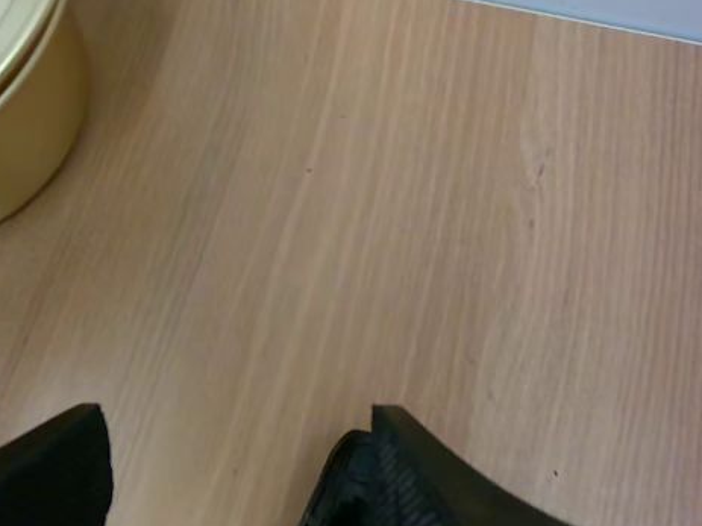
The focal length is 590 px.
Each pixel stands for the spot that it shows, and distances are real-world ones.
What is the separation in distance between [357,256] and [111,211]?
0.095 meters

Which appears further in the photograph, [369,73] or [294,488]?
[369,73]

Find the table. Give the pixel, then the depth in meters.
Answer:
[499,203], 0.226 meters

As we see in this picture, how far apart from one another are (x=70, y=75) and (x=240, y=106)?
0.064 meters

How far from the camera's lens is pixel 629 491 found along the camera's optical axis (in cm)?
19.5

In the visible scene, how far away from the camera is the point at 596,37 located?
252 mm

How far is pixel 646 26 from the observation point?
0.254 m

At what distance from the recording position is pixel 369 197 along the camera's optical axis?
0.737 ft

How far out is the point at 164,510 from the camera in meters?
0.186

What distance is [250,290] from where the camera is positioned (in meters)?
0.211

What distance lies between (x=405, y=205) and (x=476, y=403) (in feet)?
0.250

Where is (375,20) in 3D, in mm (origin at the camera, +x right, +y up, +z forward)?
(10, 103, 251)

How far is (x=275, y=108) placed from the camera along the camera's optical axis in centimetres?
23.5

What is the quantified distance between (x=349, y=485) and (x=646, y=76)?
0.200 meters

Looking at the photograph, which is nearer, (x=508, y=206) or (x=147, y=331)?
(x=147, y=331)

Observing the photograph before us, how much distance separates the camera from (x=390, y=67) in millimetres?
244

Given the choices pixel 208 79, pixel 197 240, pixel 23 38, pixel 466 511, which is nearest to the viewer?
pixel 466 511

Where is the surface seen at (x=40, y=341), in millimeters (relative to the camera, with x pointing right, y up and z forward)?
(-111, -28, 201)
